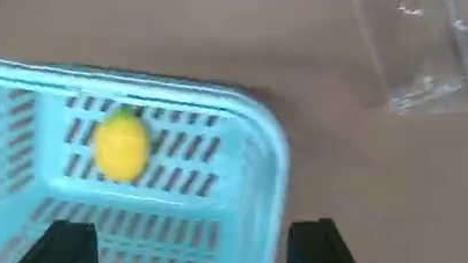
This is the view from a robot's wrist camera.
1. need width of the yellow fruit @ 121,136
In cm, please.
6.0
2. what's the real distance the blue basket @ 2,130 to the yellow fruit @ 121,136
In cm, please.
12.6
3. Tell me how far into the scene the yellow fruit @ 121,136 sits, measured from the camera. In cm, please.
50.6
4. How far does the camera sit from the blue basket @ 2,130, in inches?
19.1
